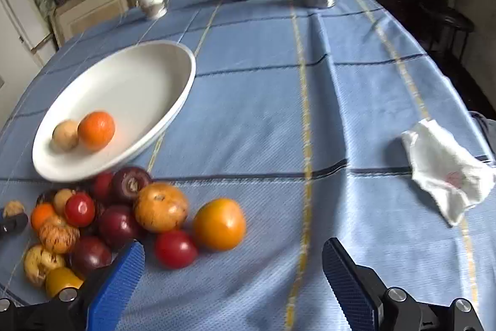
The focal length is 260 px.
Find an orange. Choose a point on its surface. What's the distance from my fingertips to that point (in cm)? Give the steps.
Where the fingertips would meet: at (236, 244), depth ≈ 12.9 cm
Orange: at (219, 224), depth ≈ 17.8 cm
Forward = object depth − fingertip depth = 17.8 − 12.9 = 4.9 cm
Right of the fingertips ≈ -1.1 cm
Down from the fingertips ≈ 0.0 cm
Total distance = √(forward² + right² + down²) = √(4.9² + (-1.1)² + 0.0²) = 5.0 cm
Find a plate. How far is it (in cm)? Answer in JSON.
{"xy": [142, 83], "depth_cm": 34.7}
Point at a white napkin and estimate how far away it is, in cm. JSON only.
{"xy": [446, 171], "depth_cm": 17.2}
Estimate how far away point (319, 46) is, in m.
0.312
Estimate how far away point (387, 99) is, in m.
0.243
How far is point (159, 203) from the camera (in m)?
0.194
